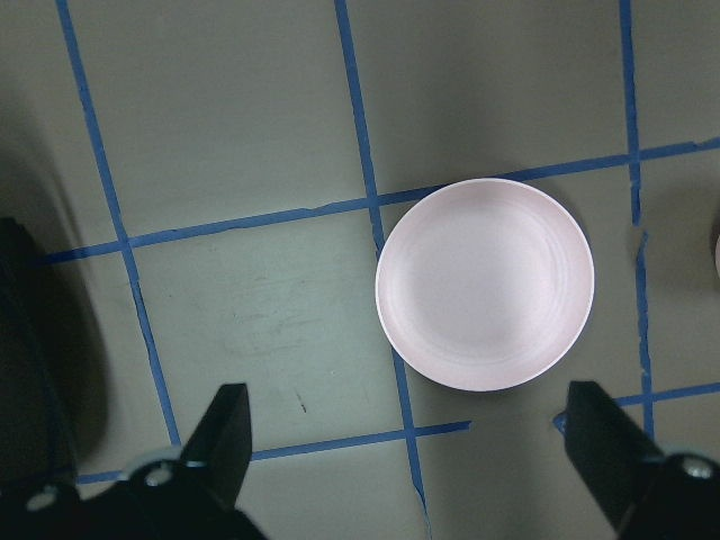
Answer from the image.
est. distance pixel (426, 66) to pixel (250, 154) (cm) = 17.6
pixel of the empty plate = (484, 282)
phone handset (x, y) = No phone handset in this image.
